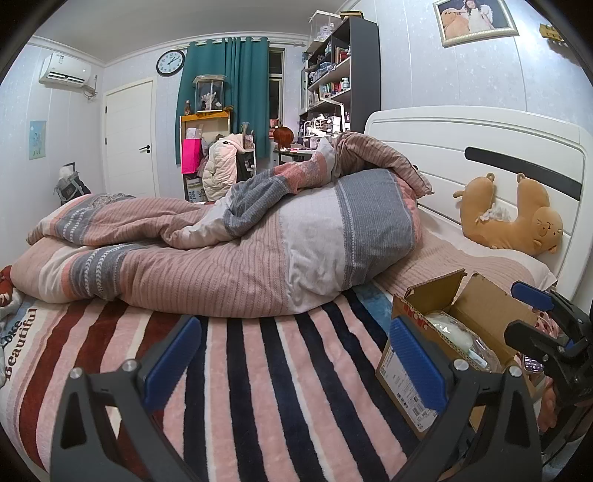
Q: I'm trying to tell which is farther from the camera, the rumpled duvet located at 230,256 or the spot at pixel 262,64.
A: The spot at pixel 262,64
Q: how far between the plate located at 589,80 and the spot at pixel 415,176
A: Not found
Q: how far the spot at pixel 153,208 from the spot at pixel 189,312
A: Approximately 39.0 cm
Q: What depth would a depth sensor at the camera report for the spot at pixel 339,338?
A: Approximately 40.5 cm
